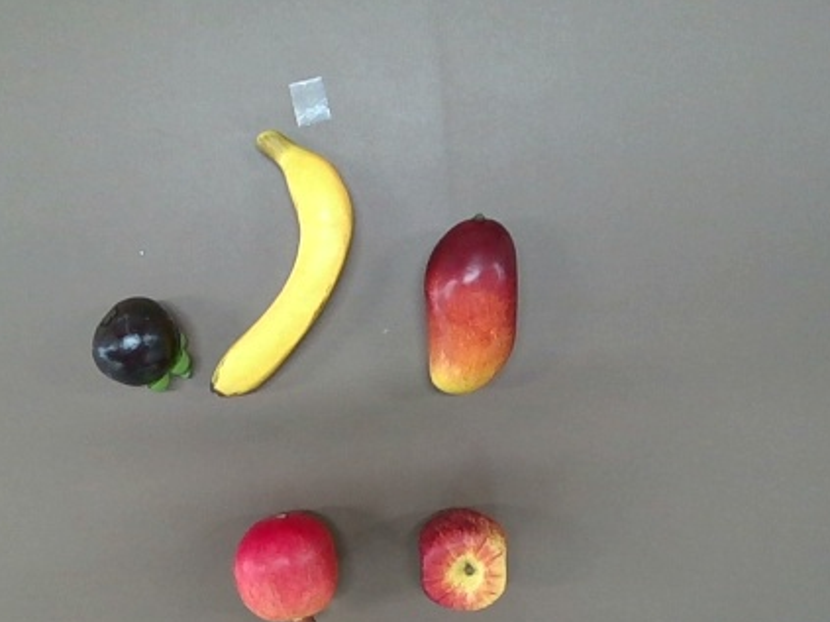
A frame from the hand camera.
Which half, bottom or top, does the banana occupy after the frame is given a three-quarter turn anticlockwise?
Options: top | bottom

top

Seen through the front of a slide of this image, which side holds the banana, right or left?
Options: right | left

left

